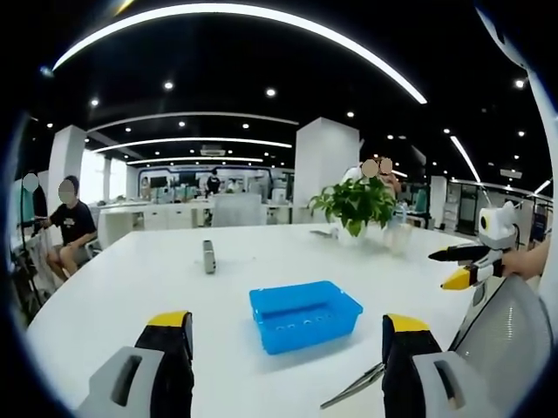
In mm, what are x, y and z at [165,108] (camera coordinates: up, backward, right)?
(2192, -2327, -2321)

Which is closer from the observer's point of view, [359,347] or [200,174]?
[359,347]

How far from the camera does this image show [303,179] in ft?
11.369

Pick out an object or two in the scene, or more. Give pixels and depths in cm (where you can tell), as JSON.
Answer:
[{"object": "white table", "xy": [131, 286]}, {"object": "blue container", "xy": [305, 313], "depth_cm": 33.2}, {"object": "tweezers", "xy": [350, 392]}]

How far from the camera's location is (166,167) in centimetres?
444.6

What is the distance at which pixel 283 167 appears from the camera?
4962mm

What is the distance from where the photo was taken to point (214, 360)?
0.644ft

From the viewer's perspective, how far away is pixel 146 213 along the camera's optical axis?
2007 mm

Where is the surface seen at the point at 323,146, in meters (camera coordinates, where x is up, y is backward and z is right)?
(1.358, -2.930, 0.592)

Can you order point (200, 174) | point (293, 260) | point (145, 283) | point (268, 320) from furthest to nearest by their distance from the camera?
point (200, 174) → point (293, 260) → point (145, 283) → point (268, 320)

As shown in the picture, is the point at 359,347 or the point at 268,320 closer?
the point at 359,347

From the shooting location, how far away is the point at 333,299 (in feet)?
1.133

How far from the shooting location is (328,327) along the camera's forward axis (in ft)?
0.802

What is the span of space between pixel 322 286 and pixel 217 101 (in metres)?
3.505

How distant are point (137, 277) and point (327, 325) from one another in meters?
0.503

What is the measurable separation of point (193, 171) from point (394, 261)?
5.332 metres

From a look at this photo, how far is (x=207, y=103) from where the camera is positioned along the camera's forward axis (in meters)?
2.559

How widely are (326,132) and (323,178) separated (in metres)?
0.856
